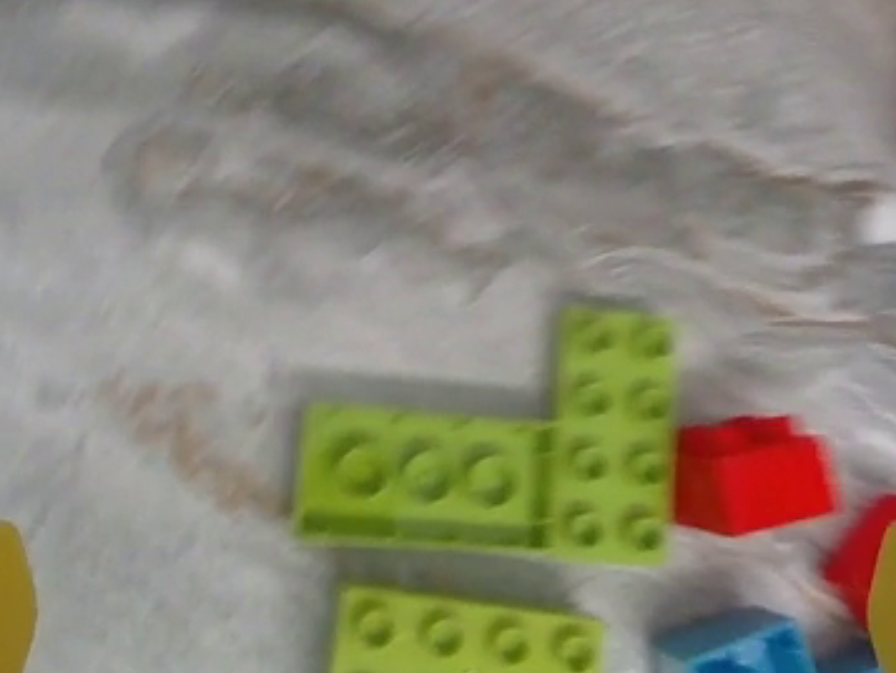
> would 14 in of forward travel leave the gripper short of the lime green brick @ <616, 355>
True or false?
False
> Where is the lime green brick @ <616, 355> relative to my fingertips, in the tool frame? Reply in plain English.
In the end effector's frame, the offset from the fingertips to the lime green brick @ <616, 355> is 4.4 cm right, 7.4 cm down and 14.7 cm forward.
